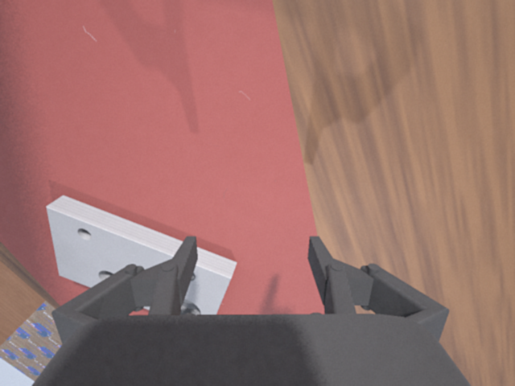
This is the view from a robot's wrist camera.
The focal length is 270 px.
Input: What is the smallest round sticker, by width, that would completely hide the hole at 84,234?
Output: 1.2 cm
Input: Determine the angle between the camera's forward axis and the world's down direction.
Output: 34 degrees
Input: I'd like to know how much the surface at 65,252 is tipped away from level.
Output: 0 degrees
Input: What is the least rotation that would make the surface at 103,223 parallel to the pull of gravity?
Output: 1 degree
